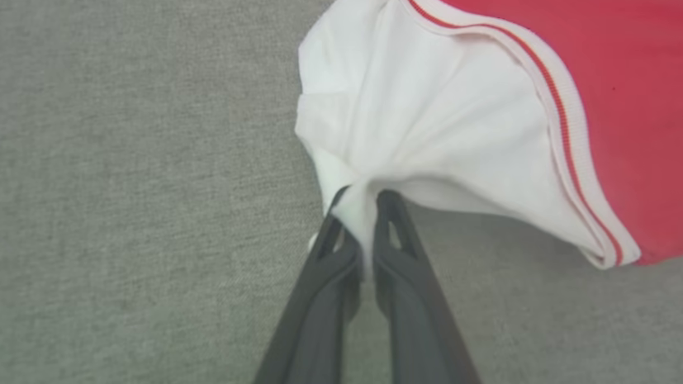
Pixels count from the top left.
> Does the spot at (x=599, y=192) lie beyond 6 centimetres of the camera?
Yes.
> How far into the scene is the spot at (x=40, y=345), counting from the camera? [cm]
13.5 centimetres.
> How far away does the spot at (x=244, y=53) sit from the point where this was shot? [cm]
18.1 centimetres.
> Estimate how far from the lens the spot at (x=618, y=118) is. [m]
0.148 metres.
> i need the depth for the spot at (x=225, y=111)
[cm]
16.8 centimetres.
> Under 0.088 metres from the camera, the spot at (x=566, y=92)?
No.
